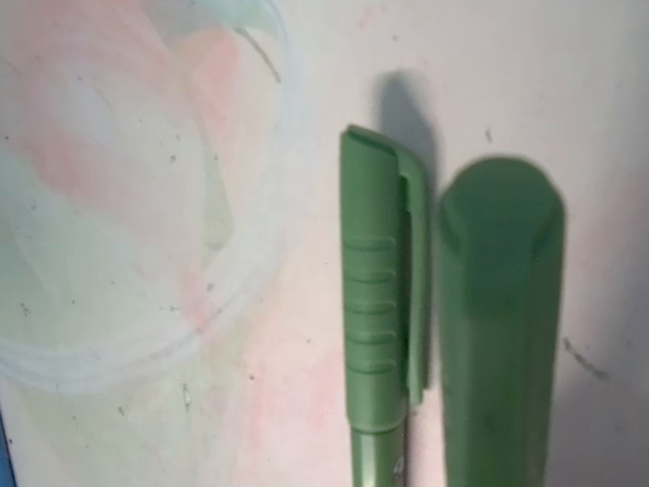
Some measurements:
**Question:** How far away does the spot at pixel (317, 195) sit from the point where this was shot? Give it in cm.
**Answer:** 12.5 centimeters

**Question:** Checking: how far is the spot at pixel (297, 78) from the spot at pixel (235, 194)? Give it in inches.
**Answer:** 1.4 inches

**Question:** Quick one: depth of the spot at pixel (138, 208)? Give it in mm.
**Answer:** 182 millimeters

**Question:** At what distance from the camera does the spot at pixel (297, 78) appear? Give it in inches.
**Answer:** 4.9 inches

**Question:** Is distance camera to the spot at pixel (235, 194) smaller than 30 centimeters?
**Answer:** yes

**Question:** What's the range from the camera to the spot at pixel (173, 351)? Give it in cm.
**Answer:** 18.3 centimeters

